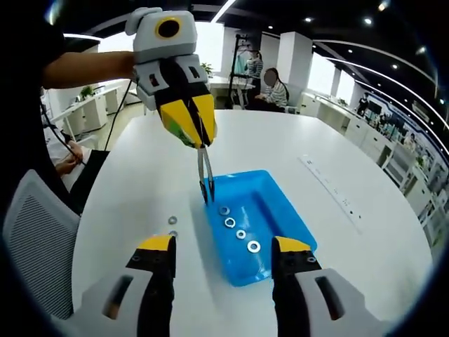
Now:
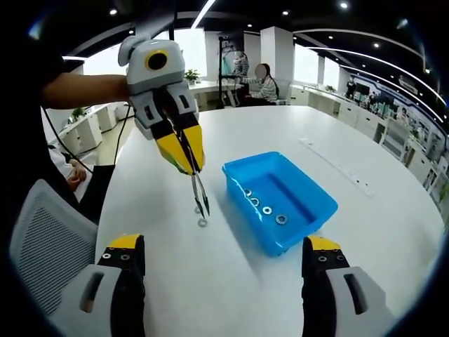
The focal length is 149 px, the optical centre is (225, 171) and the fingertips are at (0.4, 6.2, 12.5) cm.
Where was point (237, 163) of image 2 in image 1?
[222, 179]
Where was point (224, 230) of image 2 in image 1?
[191, 248]
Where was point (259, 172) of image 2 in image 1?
[243, 189]
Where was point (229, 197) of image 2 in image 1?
[203, 213]
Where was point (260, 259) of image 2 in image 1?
[221, 285]
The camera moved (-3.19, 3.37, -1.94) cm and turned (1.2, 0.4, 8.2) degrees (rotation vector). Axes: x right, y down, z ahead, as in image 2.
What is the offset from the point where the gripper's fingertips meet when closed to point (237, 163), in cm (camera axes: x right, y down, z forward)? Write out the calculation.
In image 1: (222, 179)
Lens distortion: small
Without the rotation = (222, 179) rotated by (-1.2, -0.4, -8.2) degrees = (222, 183)
Parallax in y = 183 - 163 = 20 px
Pixels from centre = 183 - 171 = 12 px
Depth = (focal length × move down - pixels from centre × move ahead) / parallax = (149 × 3.37 - 12 × (-1.94)) / 20 = (502.13 - (-23.28)) / 20 = 525.41 / 20 = 26.3 cm
Right of the camera = (x - centre x) × depth / focal length = (237 - 225) × 26.3 / 149 = 2.1 cm
Down from the camera = (y - centre y) × depth / focal length = (163 - 171) × 26.3 / 149 = -1.4 cm
From the fingertips = (right, down, depth) - fingertips = (2.1, -1.4, 26.3) - (0.4, 6.2, 12.5) = (1.7, -7.6, 13.8) cm
Would the fingertips close on that exact spot? no
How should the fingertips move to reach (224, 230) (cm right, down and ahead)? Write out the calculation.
In image 1: (191, 248)
Lens distortion: too large to triangulate
Depth ≈ 20.9 cm
Right of the camera ≈ -0.2 cm
Down from the camera ≈ 8.8 cm
From the fingertips = (right, down, depth) - fingertips = (-0.2, 8.8, 20.9) - (0.4, 6.2, 12.5) = (-0.6, 2.6, 8.4) cm
Would the fingertips close on that exact spot? no
